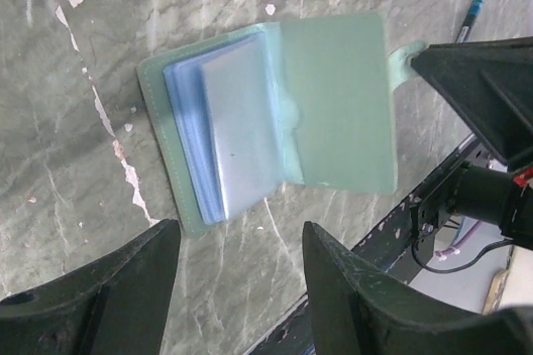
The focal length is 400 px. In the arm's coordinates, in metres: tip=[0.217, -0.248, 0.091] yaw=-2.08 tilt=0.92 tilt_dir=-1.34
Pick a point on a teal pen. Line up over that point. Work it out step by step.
Teal pen: pixel (474, 7)
Going straight down, the gripper lands at: (149, 183)
Error right in the image ≈ 0.376 m
Error up in the image ≈ 0.112 m
Image right, in the arm's axes = (cos(yaw), sin(yaw)) = (cos(-2.08), sin(-2.08)) = (-0.487, -0.873)
Image up, in the arm's axes = (-sin(yaw), cos(yaw)) = (0.873, -0.487)
Move = error right * image right + error up * image up = 0.376 * (-0.487, -0.873) + 0.112 * (0.873, -0.487) = (-0.085, -0.383) m
Goal = tip + move = (0.217, -0.248) + (-0.085, -0.383) = (0.132, -0.631) m
Distance to move = sqrt((-0.085)^2 + (-0.383)^2) = 0.392 m
Lined up already (within 0.02 m)? 0.392 >= 0.02, so no
